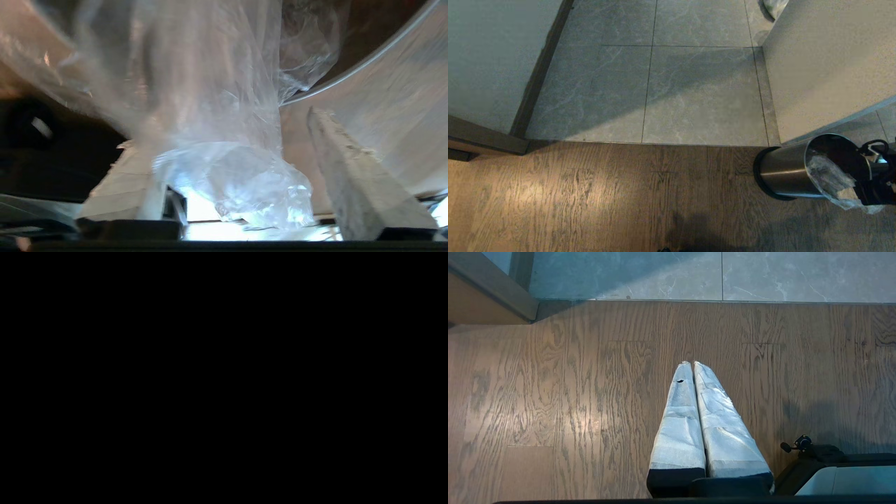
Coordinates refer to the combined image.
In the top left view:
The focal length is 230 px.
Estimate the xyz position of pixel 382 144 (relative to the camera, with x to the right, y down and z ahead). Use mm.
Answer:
(501, 56, 710)

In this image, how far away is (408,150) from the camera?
740 mm

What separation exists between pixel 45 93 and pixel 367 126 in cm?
82.6

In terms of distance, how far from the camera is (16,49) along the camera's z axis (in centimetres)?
41.6

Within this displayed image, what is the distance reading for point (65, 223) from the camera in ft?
1.30

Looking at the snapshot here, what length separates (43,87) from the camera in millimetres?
478

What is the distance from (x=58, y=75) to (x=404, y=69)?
0.77 metres

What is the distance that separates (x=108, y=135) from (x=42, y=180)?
0.636ft

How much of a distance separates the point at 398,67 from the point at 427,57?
2.28 inches

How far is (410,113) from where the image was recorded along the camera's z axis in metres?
0.62

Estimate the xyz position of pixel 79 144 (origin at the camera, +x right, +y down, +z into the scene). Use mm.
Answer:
(-303, 37, 468)

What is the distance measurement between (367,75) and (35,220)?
73.7 cm

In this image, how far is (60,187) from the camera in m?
0.36

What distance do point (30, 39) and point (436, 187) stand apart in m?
1.43

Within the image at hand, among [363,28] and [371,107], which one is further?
[371,107]

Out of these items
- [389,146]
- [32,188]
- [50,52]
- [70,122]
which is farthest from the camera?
[389,146]

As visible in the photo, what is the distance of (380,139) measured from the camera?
0.69 metres

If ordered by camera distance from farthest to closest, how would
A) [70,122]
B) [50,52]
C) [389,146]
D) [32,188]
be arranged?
[389,146] → [70,122] → [50,52] → [32,188]

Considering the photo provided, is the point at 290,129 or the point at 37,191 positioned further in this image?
the point at 290,129

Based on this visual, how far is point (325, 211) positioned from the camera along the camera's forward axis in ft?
3.25

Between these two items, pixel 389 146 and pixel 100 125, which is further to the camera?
pixel 389 146

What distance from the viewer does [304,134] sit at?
654 mm

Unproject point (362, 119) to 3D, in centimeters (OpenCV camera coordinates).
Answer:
(38.7, -2.0, 63.2)
